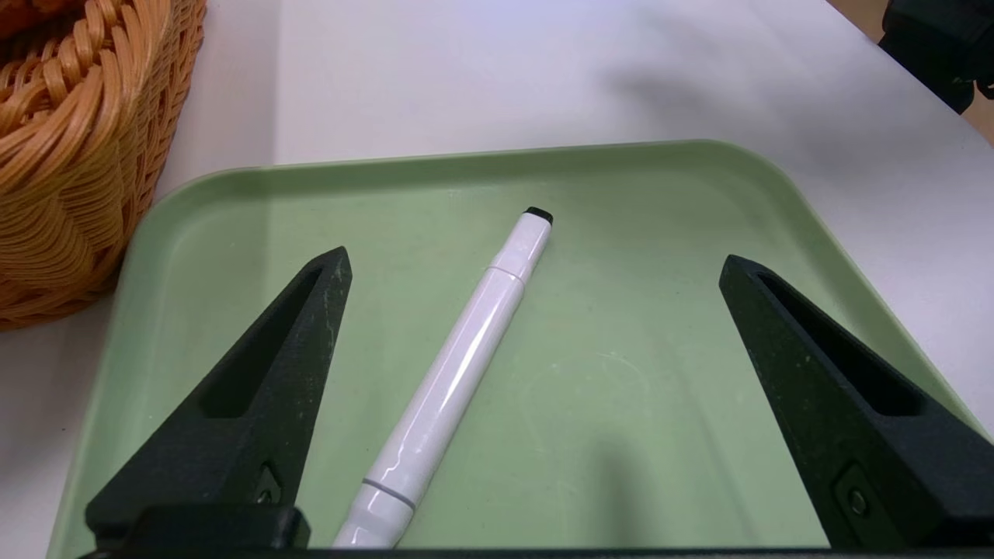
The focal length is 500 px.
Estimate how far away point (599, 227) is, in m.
0.213
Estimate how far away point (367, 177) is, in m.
0.209
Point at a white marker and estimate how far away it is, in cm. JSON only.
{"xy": [394, 484], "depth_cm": 13.0}
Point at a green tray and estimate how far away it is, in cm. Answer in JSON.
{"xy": [619, 451], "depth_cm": 15.7}
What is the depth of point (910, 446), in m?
0.070
